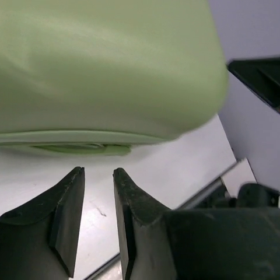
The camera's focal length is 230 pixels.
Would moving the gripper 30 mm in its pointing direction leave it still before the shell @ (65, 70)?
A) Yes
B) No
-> A
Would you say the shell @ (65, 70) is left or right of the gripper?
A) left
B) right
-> A
